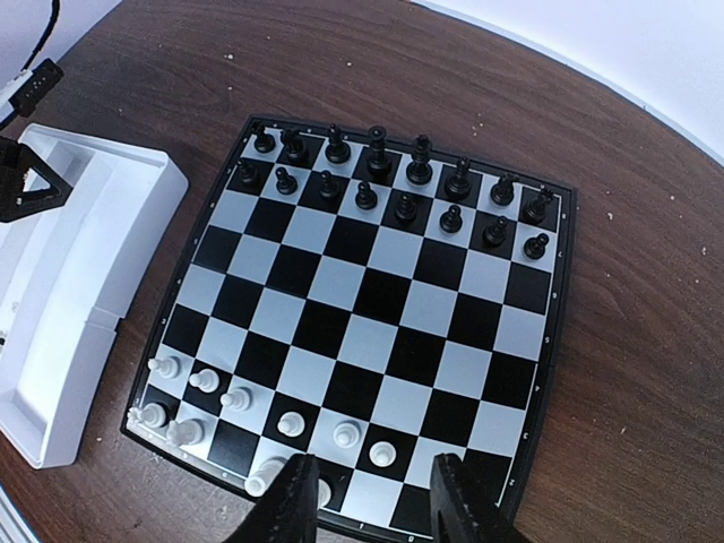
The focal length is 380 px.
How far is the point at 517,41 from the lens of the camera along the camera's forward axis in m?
0.350

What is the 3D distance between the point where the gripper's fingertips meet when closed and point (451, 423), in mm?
144

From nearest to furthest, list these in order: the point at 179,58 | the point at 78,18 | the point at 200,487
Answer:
the point at 200,487
the point at 179,58
the point at 78,18

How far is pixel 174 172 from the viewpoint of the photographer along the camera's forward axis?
280mm

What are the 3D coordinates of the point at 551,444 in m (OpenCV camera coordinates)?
(0.127, 0.121, 0.225)

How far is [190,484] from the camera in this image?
0.228 meters

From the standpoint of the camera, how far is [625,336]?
9.63 inches

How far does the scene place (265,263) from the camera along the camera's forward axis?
262 millimetres

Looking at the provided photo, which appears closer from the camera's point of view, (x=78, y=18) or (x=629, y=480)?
(x=629, y=480)

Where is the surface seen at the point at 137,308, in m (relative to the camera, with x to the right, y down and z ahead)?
(-0.188, 0.032, 0.274)

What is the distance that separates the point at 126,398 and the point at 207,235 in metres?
0.147

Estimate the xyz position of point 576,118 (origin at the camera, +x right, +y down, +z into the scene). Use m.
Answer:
(0.200, -0.144, 0.311)

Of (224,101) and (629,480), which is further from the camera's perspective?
(224,101)

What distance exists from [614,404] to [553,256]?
0.121 metres

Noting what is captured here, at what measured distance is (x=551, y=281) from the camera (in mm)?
246

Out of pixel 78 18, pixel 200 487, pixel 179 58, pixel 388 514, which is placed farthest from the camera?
pixel 78 18

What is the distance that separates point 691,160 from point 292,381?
1.430ft

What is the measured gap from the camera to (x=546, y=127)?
308 millimetres

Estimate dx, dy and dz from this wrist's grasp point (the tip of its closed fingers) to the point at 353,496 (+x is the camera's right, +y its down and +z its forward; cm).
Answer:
(-1.0, 8.6, 11.7)

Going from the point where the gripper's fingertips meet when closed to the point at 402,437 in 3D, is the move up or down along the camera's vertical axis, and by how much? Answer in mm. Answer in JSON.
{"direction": "down", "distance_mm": 49}

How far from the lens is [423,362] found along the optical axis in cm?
23.4

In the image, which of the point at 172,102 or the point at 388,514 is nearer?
the point at 388,514

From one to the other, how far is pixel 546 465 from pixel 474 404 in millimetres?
76

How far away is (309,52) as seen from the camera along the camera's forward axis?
1.160 feet

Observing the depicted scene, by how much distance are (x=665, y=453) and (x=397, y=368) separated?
229 mm

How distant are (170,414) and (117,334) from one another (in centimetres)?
9.2

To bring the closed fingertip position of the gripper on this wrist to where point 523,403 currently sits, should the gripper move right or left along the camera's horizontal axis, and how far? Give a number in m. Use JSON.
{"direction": "right", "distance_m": 0.098}
